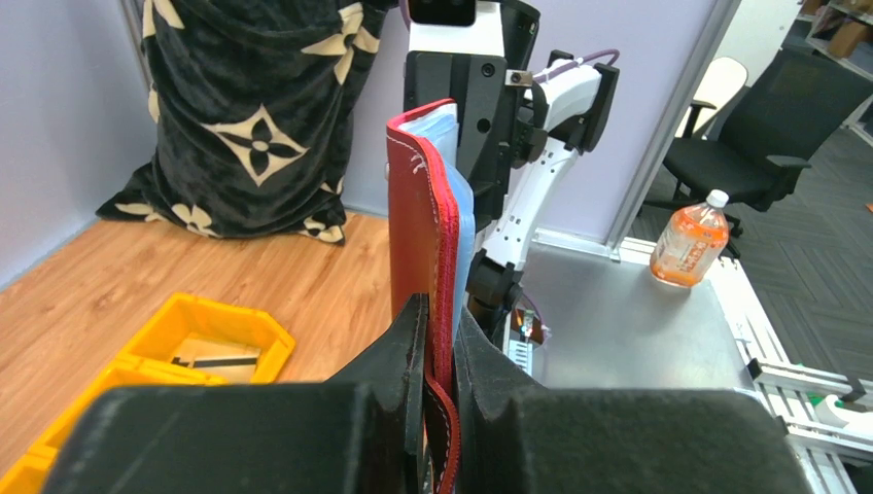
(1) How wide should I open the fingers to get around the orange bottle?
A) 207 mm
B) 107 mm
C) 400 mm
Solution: B) 107 mm
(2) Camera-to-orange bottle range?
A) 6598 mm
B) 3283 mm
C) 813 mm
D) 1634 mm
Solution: C) 813 mm
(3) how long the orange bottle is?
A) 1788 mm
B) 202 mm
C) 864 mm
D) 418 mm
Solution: B) 202 mm
